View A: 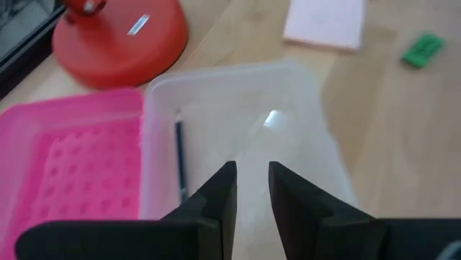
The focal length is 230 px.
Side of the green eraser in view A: right.
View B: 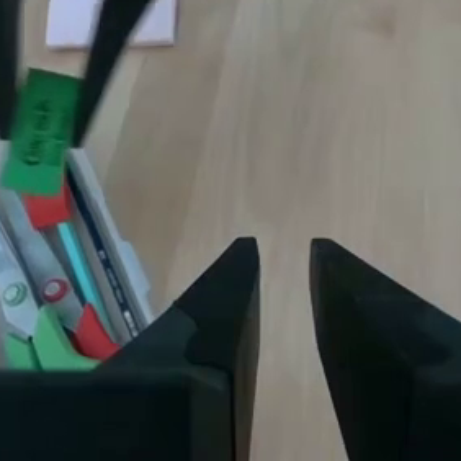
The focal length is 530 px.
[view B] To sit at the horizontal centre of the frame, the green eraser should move right.
